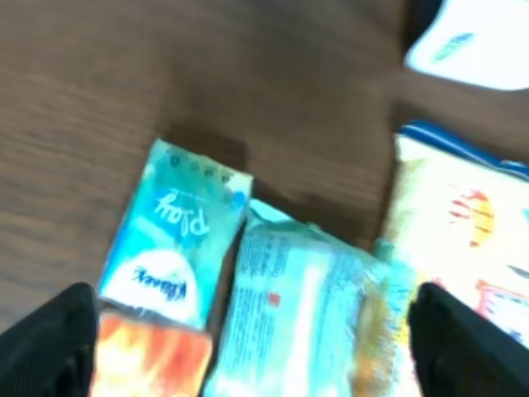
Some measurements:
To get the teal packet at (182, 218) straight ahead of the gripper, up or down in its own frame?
down

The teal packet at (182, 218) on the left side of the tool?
yes

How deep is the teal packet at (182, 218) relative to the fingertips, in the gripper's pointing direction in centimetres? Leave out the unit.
10.8

